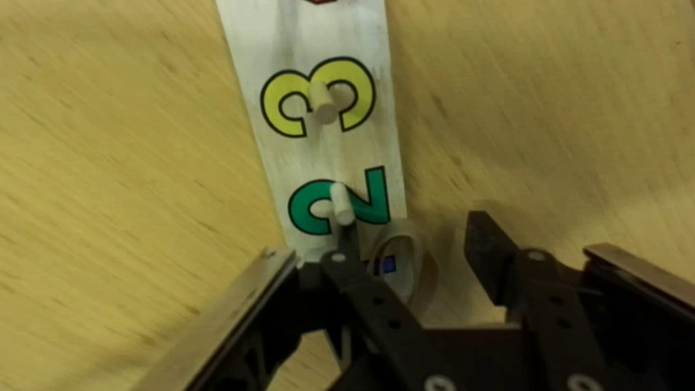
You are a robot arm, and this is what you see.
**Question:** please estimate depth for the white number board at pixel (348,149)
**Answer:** Close to 163 mm.

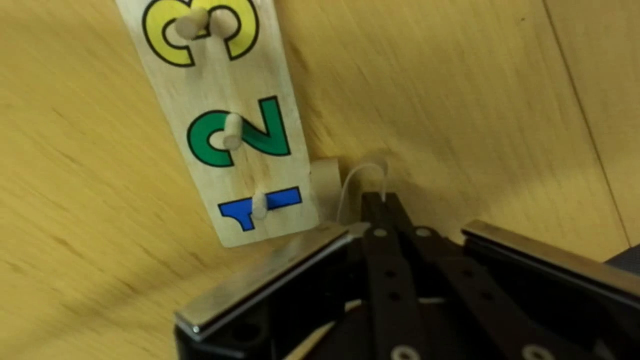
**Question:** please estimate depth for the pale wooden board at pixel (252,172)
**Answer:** Close to 168 mm.

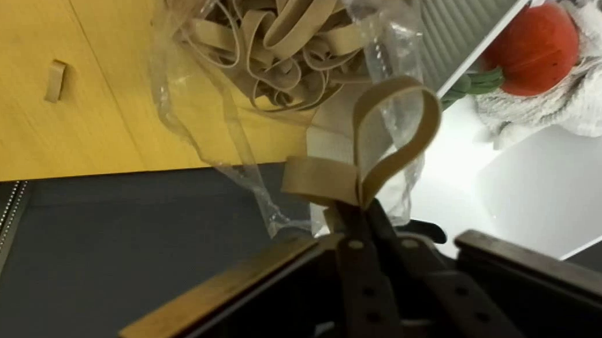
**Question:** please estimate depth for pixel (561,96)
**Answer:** Close to 413 mm.

